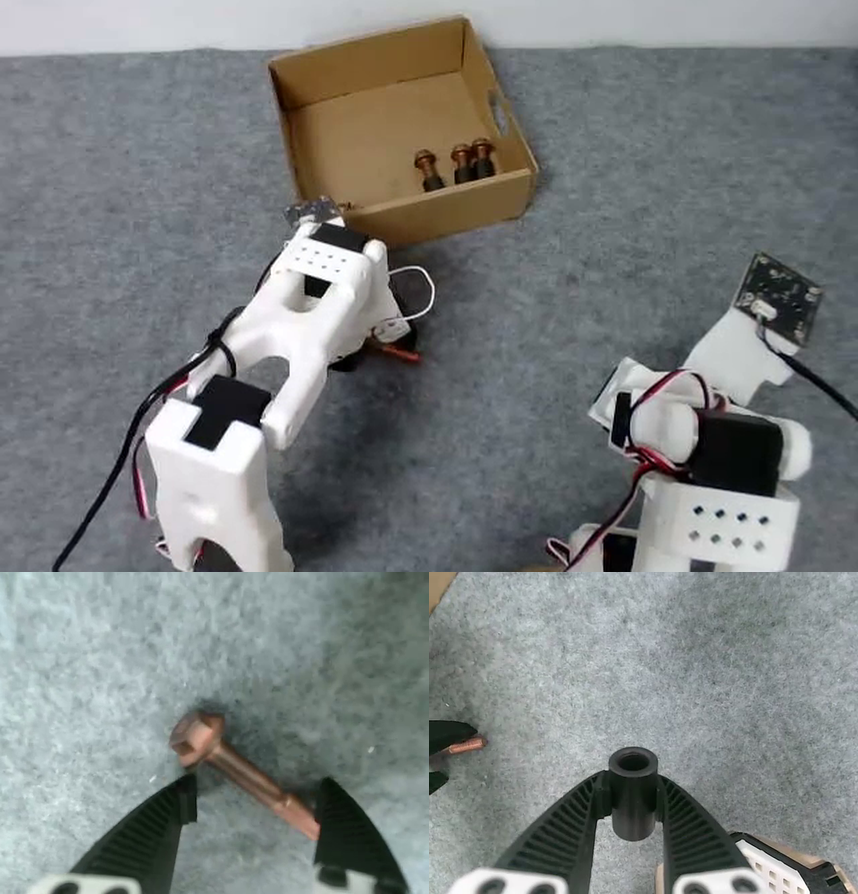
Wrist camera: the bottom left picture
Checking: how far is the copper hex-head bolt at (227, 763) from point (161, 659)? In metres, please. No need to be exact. 0.04 m
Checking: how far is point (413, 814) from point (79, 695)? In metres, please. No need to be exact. 0.13 m
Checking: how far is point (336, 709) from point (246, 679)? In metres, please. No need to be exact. 0.03 m
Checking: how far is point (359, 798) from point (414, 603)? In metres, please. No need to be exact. 0.07 m
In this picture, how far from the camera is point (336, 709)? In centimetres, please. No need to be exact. 10 cm
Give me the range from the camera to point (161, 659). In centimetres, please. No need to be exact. 10 cm
